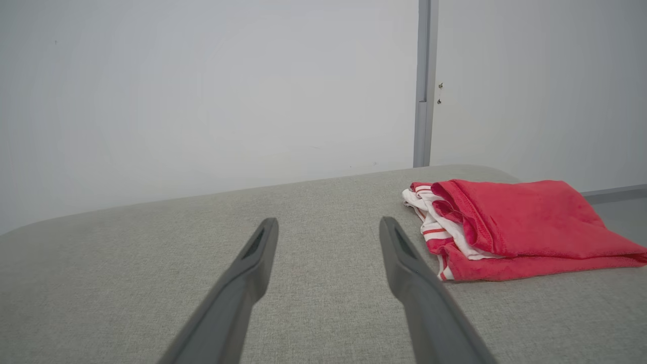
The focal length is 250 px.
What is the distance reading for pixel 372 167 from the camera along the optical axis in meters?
0.674

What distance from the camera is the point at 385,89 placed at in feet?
1.918

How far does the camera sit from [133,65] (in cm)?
52.8

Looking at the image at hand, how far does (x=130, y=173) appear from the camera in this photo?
0.643m

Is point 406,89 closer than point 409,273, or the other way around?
point 409,273

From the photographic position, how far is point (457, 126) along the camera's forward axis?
0.692 metres

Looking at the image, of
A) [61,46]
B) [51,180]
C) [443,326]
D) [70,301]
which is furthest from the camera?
[51,180]

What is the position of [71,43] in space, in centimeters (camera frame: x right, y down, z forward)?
(-53.1, -33.3, 49.5)

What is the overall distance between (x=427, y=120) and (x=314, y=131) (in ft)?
1.011

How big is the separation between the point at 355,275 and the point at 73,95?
74.0 centimetres

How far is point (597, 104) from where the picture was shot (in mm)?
683

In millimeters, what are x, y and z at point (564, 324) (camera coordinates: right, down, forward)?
(188, 96, 185)

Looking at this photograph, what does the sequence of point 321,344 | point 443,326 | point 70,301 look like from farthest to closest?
point 70,301, point 321,344, point 443,326

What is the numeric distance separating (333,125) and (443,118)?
1.022ft

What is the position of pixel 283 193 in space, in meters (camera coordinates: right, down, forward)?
(-0.070, -0.013, 0.440)

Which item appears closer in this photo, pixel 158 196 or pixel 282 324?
pixel 282 324

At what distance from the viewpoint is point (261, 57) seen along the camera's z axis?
54.0 centimetres

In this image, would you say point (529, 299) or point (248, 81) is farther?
point (248, 81)

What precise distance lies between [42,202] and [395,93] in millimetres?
990

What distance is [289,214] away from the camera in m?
0.365

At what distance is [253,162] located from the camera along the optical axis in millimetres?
651

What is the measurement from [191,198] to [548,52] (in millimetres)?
927

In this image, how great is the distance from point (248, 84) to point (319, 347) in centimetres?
55.2
